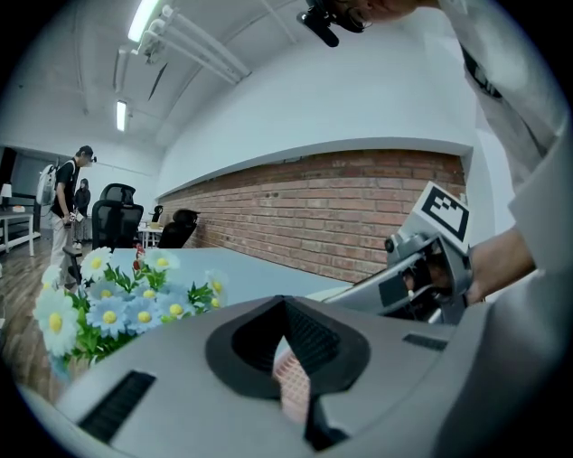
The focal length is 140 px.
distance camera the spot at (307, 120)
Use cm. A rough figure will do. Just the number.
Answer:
64
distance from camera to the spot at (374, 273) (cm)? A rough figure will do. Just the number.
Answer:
56
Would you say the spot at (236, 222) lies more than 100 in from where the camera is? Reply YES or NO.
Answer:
NO.
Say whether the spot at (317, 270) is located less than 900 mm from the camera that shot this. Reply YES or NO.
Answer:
YES.
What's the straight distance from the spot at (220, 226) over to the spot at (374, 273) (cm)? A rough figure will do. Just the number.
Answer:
124
